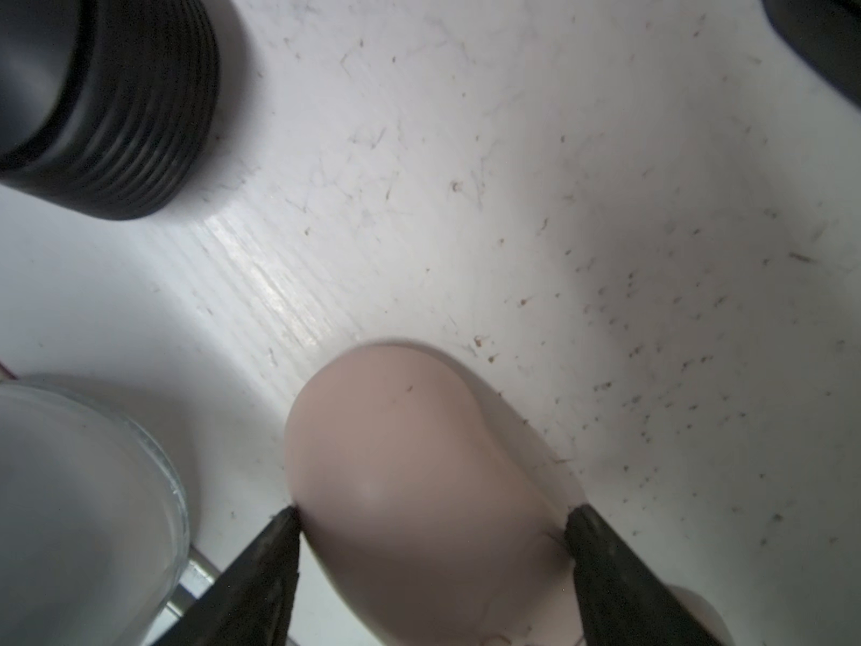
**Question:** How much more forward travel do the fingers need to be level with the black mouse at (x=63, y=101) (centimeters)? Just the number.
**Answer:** 1.3

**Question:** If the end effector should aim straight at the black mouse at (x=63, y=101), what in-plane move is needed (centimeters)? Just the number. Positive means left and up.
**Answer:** [+7.0, +9.2]

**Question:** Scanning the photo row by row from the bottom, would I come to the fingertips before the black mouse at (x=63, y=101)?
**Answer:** yes

